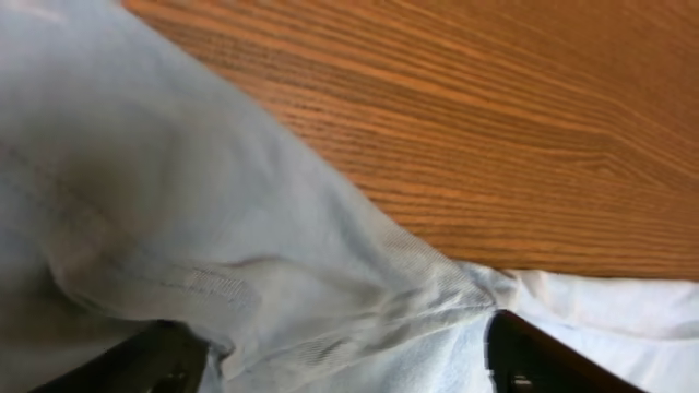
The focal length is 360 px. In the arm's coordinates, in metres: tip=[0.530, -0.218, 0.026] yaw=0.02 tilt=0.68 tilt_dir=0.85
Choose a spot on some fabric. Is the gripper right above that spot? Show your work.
Fabric: at (180, 218)
Going straight down, the gripper lands at: (312, 301)
Error right in the picture ≈ -0.040 m
Error up in the picture ≈ 0.027 m
Picture right, in the arm's axes = (cos(yaw), sin(yaw)) = (cos(0.02), sin(0.02)) = (1.000, 0.020)
Picture up, in the arm's axes = (-sin(yaw), cos(yaw)) = (-0.020, 1.000)
Move = error right × picture right + error up × picture up = -0.040 × (1.000, 0.020) + 0.027 × (-0.020, 1.000) = (-0.041, 0.026) m
Target = tip + move = (0.530, -0.218) + (-0.041, 0.026) = (0.489, -0.192) m
Distance to move = √((-0.041)² + 0.026²) = 0.049 m
Lined up (within 0.02 m)? 0.049 ≥ 0.02, so no
